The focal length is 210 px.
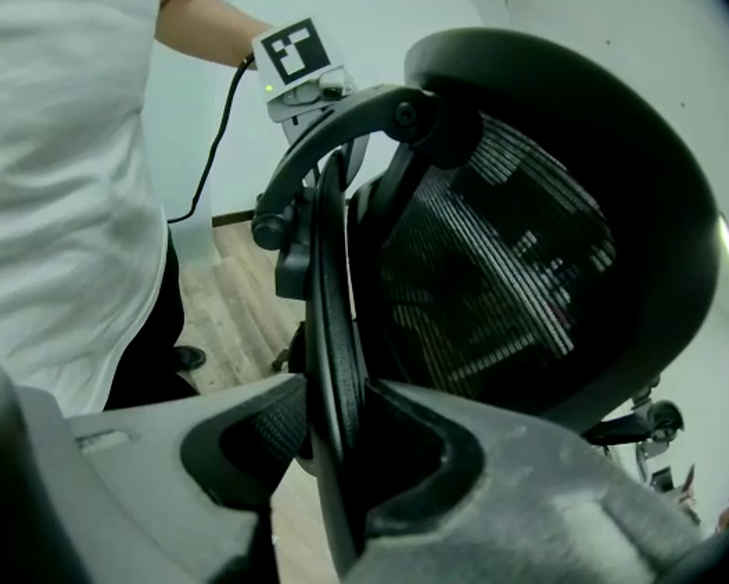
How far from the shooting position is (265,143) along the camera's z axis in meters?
1.118

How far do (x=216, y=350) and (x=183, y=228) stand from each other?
0.722 m

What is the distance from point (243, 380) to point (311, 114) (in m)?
1.127

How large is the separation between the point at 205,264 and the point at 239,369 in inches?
29.16

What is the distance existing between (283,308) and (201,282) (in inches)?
21.73

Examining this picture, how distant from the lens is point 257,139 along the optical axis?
1.052m

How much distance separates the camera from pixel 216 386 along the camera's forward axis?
2.787 ft

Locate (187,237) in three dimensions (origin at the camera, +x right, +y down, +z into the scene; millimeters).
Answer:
(-1046, -307, 960)

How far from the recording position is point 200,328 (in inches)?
37.06

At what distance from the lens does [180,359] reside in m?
0.823

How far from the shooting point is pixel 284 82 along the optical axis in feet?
0.459

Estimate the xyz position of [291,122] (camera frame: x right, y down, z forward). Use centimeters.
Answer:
(-8.2, -20.0, 19.2)

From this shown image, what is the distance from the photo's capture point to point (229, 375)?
90.1 centimetres

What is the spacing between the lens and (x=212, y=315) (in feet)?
3.302

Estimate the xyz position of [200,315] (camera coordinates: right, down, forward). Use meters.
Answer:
(-0.915, 0.152, 0.969)

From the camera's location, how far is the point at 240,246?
53.03 inches
